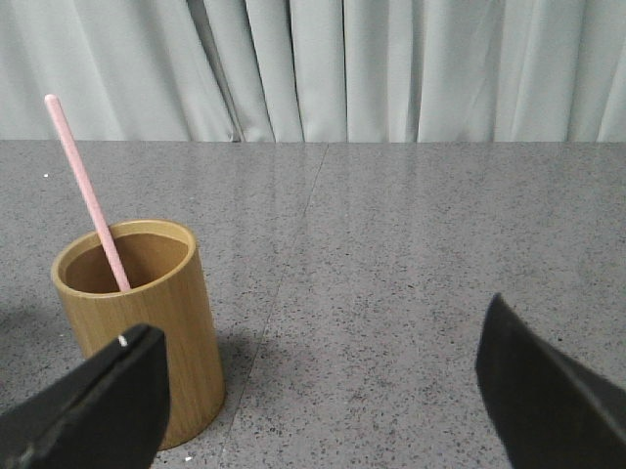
Q1. Give the range difference of pixel column 593, row 160 relative to pixel column 140, row 225. Tell me briefly.
A1. 32.9 cm, approximately.

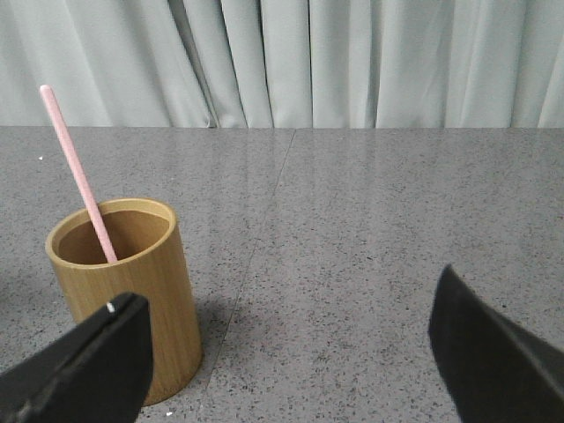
Q2. Give the range difference of pixel column 313, row 25 relative to pixel column 298, row 251. Tell me briefly.
A2. 20.9 cm, approximately.

